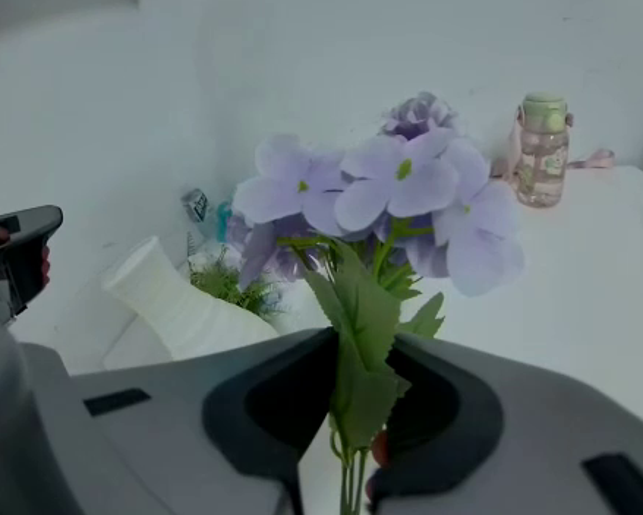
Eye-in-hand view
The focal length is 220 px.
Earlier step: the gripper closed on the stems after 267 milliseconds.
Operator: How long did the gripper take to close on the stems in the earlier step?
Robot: It took 267 milliseconds to close on the stems.
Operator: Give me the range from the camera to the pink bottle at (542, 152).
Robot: about 19.8 cm
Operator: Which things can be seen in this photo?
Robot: Purple flowers, white vase, bottle with strap, greenery, gripper
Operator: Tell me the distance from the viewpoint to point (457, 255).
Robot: about 7.7 cm
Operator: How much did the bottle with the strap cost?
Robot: Can't tell from the photo.
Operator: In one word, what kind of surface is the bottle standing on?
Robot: Table
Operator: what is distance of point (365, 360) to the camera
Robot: about 9.5 cm
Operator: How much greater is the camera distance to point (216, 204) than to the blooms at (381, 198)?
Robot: about 61.6 cm
